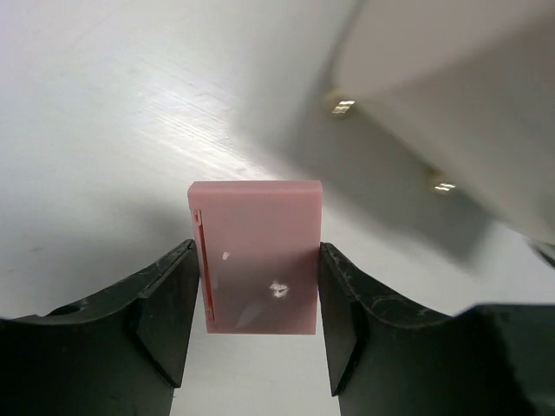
Operator: How far does the surface at (331, 330) lie from the point of view of this shot? A rough figure will do. Use a full sentence.
Robot: As far as I can tell, the surface at (331, 330) is 112mm from the camera.
Operator: the depth at the pale worktop @ (105, 129)? A rough figure will do. Use a full sentence.
Robot: The camera sees the pale worktop @ (105, 129) at a depth of 222mm.
Operator: The surface at (525, 148) or the surface at (152, 374), which one's closer? Use a full sentence.
Robot: For the surface at (152, 374) versus the surface at (525, 148), closer to the camera is the surface at (152, 374).
Operator: Given the surface at (421, 62) and the surface at (333, 223), return the one farther from the camera. Use a full sentence.
Robot: Between the surface at (333, 223) and the surface at (421, 62), the one that lies farther from the camera is the surface at (333, 223).
Operator: If I'm looking through this camera, how far away is the surface at (498, 114)? A rough figure will do. Use a full sentence.
Robot: Relative to the camera, the surface at (498, 114) sits at a depth of 136mm.
Operator: Any idea how far the surface at (421, 62) is from the surface at (525, 148)? A rough figure will do. Use a full sentence.
Robot: The direct distance between the surface at (421, 62) and the surface at (525, 148) works out to 59mm.
Operator: Is the surface at (243, 61) nearer than 200mm to the camera or not? Write 1 for yes and 0 for no.
Robot: 0
